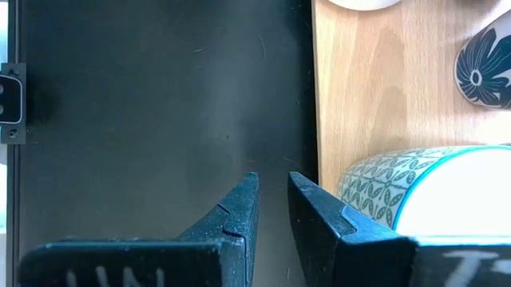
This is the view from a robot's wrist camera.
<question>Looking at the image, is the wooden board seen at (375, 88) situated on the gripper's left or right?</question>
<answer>Right.</answer>
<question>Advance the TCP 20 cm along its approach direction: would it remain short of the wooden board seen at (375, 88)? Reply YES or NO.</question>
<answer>NO.</answer>
